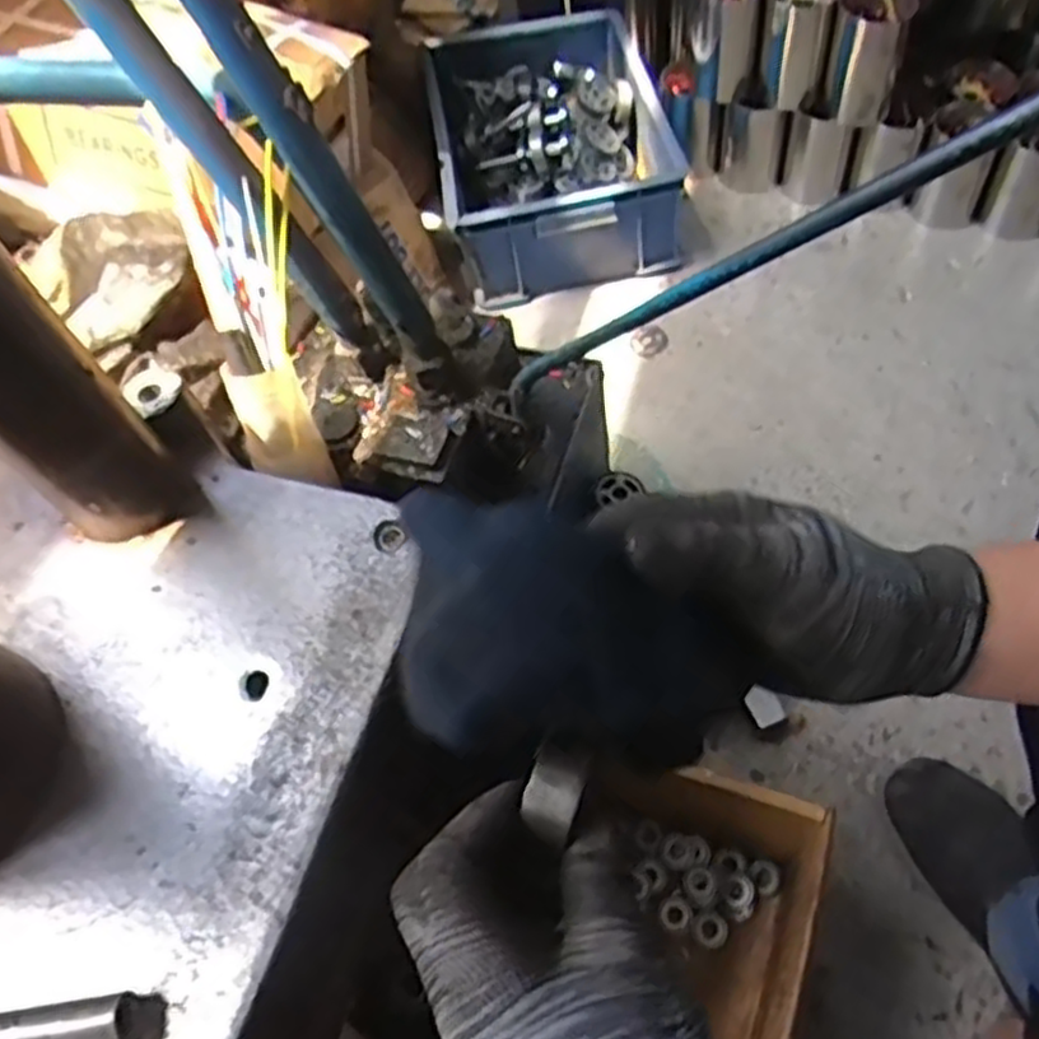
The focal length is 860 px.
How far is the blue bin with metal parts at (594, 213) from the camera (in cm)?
119.4
